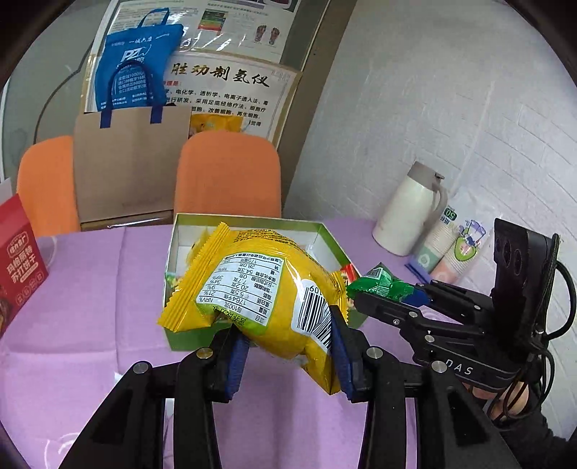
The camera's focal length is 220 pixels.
What's the z-distance of the puffy yellow snack bag seen at <260, 289> from the camera in centimeters? No need to be exact.
Answer:
Roughly 10 cm.
Can you tell how far the surface at <291, 192> is from the camera in centimeters? No need to be exact.
Answer:
Roughly 119 cm.
Quick one: depth of the white thermos seen at <408, 213> in centimeters? No need to be exact.
Answer:
Roughly 51 cm.
How far off is the green-rimmed box seen at <249, 218> from whoever took this picture in centimeters? No need to be exact.
Answer:
Roughly 38 cm.
